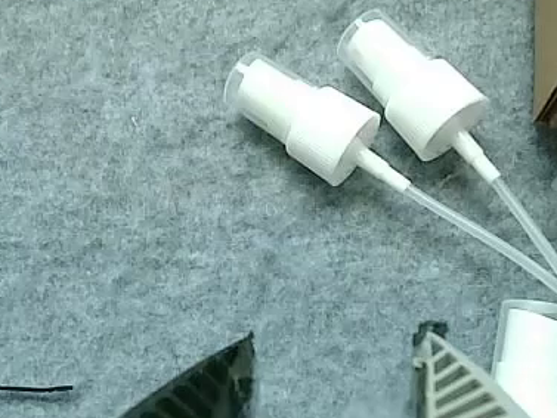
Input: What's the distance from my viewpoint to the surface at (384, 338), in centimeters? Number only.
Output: 18.4
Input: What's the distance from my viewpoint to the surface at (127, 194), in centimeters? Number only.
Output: 20.4
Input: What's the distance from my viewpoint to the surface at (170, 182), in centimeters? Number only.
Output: 20.3
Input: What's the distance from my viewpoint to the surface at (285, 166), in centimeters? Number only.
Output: 20.0
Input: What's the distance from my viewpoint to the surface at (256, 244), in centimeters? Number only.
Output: 19.5
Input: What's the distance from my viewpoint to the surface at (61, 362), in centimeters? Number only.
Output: 19.3
